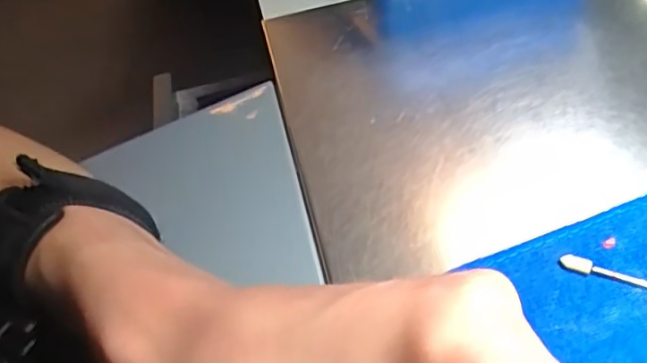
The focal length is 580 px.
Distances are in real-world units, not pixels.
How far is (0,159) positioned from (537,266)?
22.3 centimetres

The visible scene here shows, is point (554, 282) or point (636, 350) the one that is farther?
point (554, 282)

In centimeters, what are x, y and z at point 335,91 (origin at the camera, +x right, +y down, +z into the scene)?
(0.7, -4.8, 30.5)

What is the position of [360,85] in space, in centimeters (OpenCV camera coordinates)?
(2.0, -5.1, 30.3)

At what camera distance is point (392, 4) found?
352 millimetres

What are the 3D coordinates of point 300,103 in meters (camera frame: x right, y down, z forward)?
(-0.011, -0.041, 0.303)

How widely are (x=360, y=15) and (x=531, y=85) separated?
12.1 centimetres

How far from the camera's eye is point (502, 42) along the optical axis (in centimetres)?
30.3

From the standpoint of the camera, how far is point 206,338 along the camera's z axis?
0.155 m

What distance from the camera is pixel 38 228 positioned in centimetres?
22.1

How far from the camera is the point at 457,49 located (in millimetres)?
308

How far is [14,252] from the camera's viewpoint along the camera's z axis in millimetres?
219

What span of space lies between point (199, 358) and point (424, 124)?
0.161 m

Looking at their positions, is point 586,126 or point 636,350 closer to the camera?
point 636,350

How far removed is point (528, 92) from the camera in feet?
0.892

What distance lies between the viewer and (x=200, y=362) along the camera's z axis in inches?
5.90

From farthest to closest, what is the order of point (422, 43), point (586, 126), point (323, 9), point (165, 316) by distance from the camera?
1. point (323, 9)
2. point (422, 43)
3. point (586, 126)
4. point (165, 316)

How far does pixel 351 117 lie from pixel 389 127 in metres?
0.022

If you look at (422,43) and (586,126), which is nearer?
(586,126)

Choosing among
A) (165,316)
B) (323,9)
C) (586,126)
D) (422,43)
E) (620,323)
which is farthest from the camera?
(323,9)

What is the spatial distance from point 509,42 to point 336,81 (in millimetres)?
97

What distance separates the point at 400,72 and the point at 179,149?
137 mm

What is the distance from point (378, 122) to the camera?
0.925 feet
